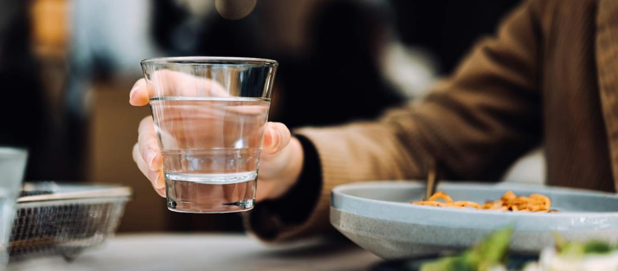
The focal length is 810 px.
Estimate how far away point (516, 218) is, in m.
0.466
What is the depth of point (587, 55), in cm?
83.2
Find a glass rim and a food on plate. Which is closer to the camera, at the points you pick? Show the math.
Glass rim: pixel (210, 61), depth ≈ 49.9 cm
Food on plate: pixel (497, 204), depth ≈ 56.4 cm
Compare the depths: 49.9 < 56.4
Closer: glass rim
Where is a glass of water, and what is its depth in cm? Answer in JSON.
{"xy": [210, 128], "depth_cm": 50.7}
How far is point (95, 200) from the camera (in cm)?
64.9
